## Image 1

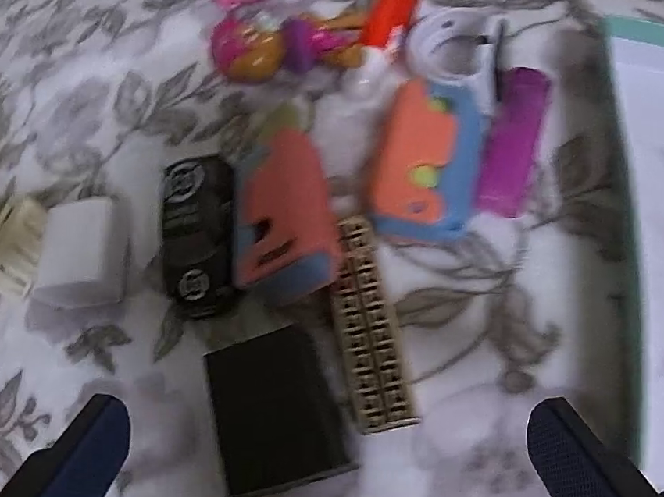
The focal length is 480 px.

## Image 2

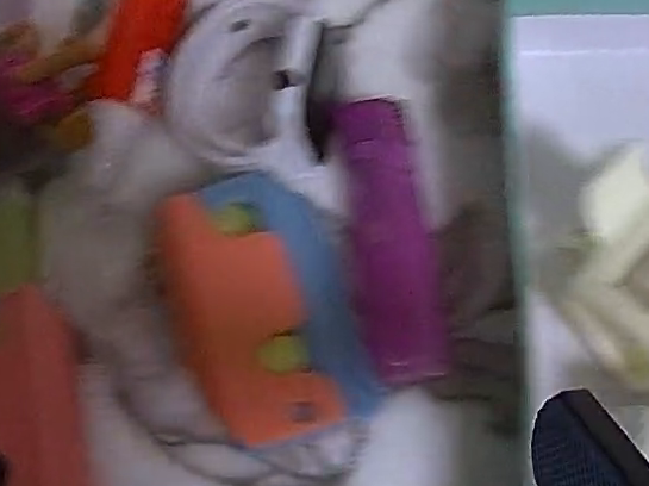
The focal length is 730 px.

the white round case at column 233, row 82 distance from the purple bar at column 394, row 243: 2.9 inches
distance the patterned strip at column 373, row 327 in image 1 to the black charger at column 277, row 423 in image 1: 1.8 inches
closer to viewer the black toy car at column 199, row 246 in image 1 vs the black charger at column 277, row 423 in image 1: the black charger
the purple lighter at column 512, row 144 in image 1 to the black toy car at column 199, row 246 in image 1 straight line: 5.3 inches
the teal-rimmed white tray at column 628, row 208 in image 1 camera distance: 6.1 inches
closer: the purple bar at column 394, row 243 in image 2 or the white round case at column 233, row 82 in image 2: the purple bar
